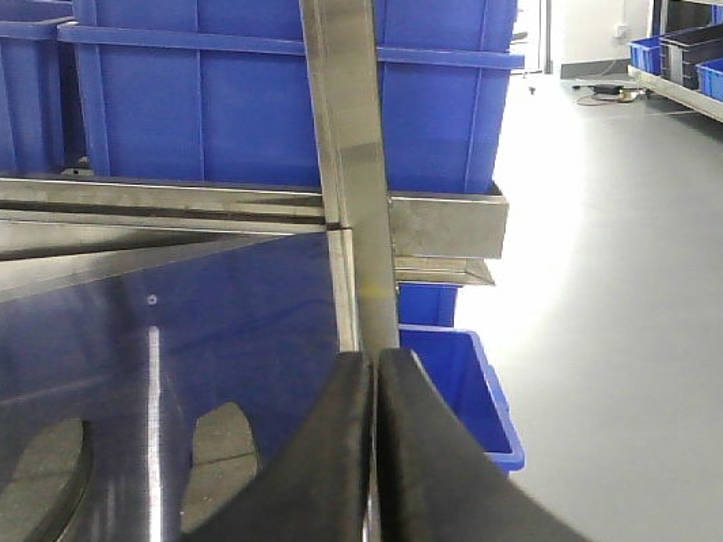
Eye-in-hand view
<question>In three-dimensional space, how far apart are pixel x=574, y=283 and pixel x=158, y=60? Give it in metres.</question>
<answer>2.13m</answer>
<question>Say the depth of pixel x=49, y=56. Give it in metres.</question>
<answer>0.69m</answer>
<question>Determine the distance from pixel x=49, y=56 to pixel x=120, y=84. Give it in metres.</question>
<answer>0.08m</answer>
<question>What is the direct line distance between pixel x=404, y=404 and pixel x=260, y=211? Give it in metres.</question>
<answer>0.62m</answer>
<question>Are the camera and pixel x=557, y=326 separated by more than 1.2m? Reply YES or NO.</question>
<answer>YES</answer>
